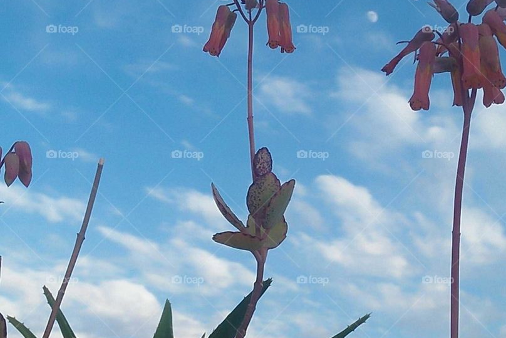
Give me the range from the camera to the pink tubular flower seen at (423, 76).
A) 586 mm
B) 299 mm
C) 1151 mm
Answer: A) 586 mm
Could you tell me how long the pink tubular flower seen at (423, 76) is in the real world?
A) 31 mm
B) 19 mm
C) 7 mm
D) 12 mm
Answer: A) 31 mm
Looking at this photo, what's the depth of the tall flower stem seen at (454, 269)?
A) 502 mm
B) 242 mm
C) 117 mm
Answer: A) 502 mm
